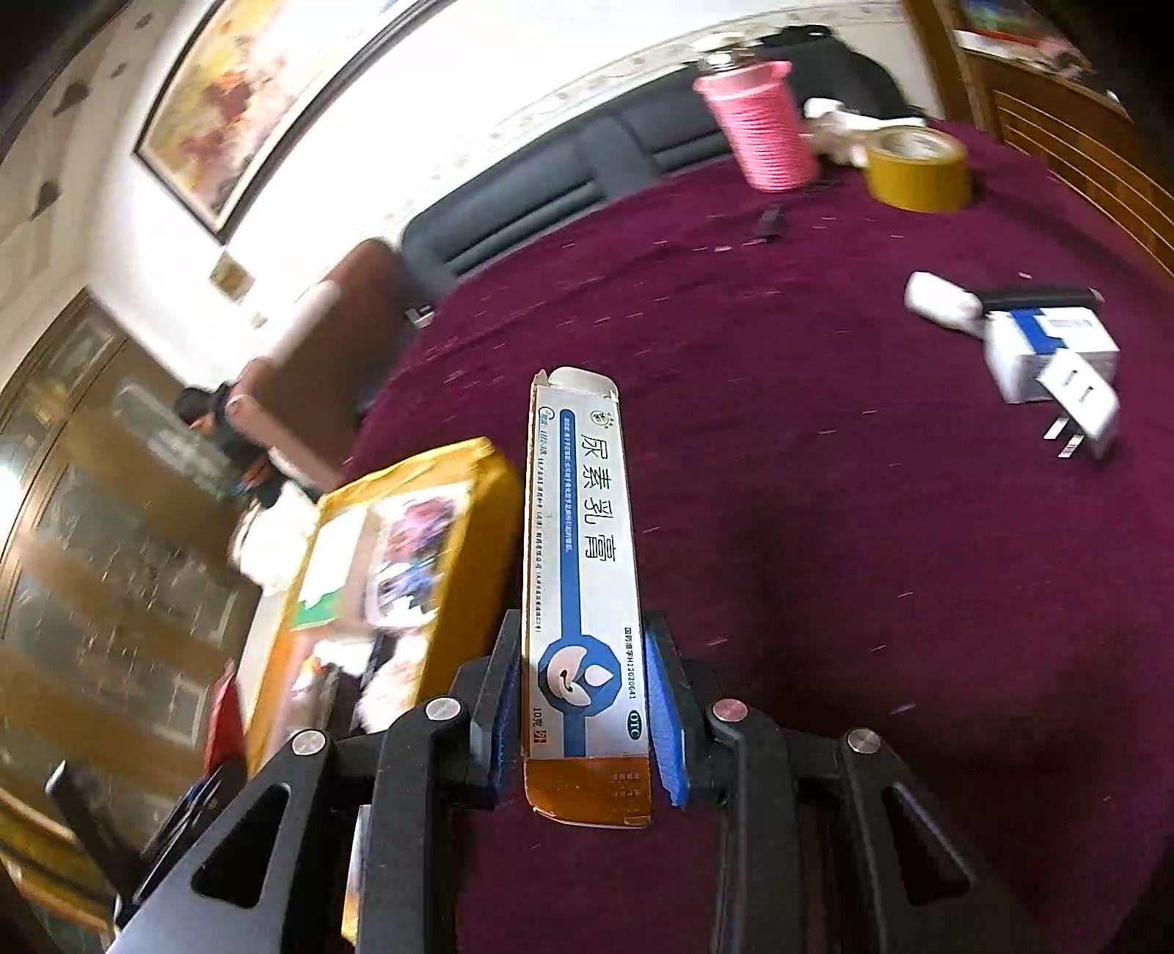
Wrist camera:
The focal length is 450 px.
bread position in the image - no bread in view
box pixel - (580,573)
